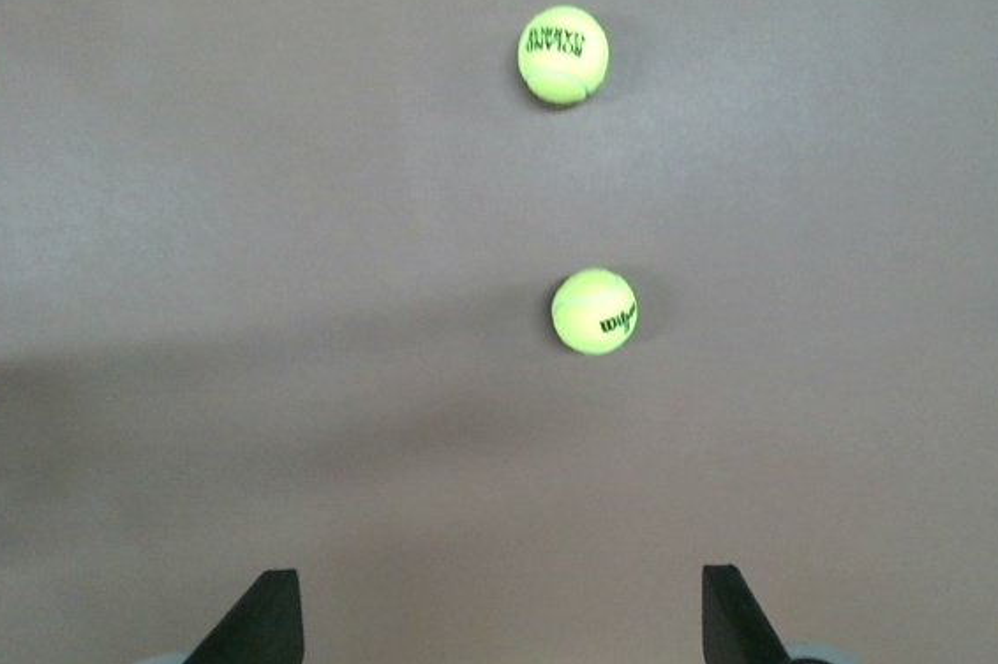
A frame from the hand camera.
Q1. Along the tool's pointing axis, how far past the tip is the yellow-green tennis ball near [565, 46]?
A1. 34.7cm

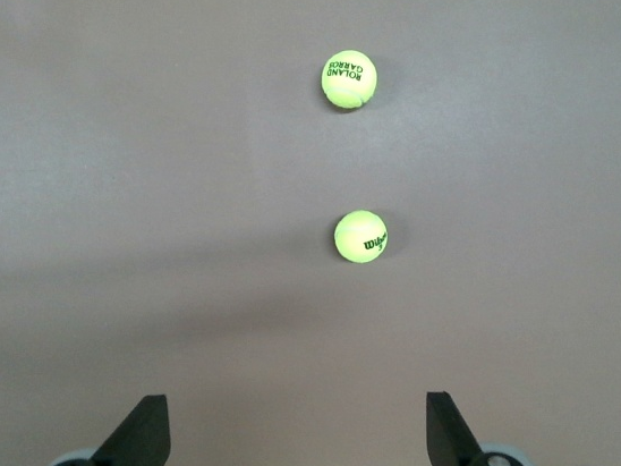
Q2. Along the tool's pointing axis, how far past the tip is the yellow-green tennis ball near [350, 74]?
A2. 37.6cm

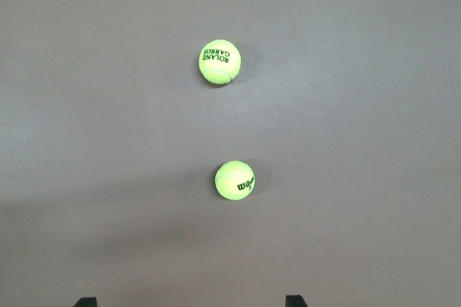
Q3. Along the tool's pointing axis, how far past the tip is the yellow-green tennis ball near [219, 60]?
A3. 35.2cm

